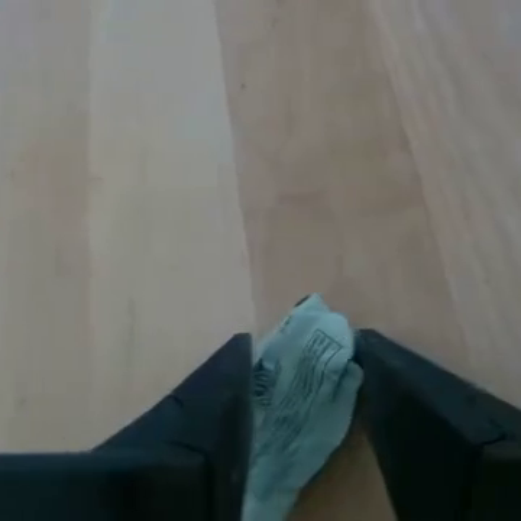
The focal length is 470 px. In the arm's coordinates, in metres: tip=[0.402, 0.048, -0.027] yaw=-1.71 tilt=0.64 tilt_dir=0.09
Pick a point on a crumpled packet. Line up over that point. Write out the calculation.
Crumpled packet: pixel (301, 361)
Where the gripper would land: (301, 347)
Gap right in the image ≈ 0.002 m
Gap up in the image ≈ -0.005 m
Image right, in the arm's axes = (cos(yaw), sin(yaw)) = (cos(-1.71), sin(-1.71)) = (-0.139, -0.990)
Image up, in the arm's axes = (-sin(yaw), cos(yaw)) = (0.990, -0.139)
Move = gap right · image right + gap up · image up = 0.002 · (-0.139, -0.990) + (-0.005) · (0.990, -0.139) = (-0.005, -0.001) m
New position = tip + move = (0.402, 0.048) + (-0.005, -0.001) = (0.397, 0.047) m
Distance to move = √((-0.005)² + (-0.001)²) = 0.005 m
Lined up to begin with (within 0.02 m)? 0.005 < 0.02, so yes
